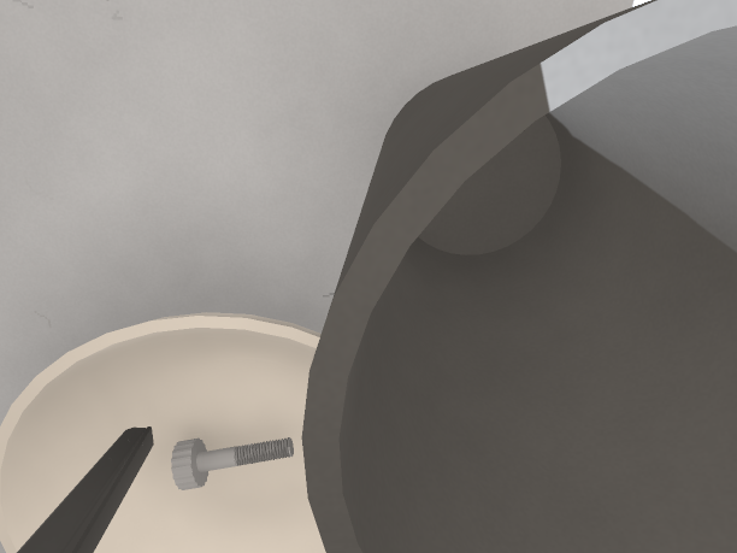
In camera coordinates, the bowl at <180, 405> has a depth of 17.1 centimetres.
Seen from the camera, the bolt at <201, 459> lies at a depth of 16.8 centimetres.
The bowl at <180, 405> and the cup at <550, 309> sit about 11.3 centimetres from each other.
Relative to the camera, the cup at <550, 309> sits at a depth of 12.4 centimetres.
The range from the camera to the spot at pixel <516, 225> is 15.2 centimetres.
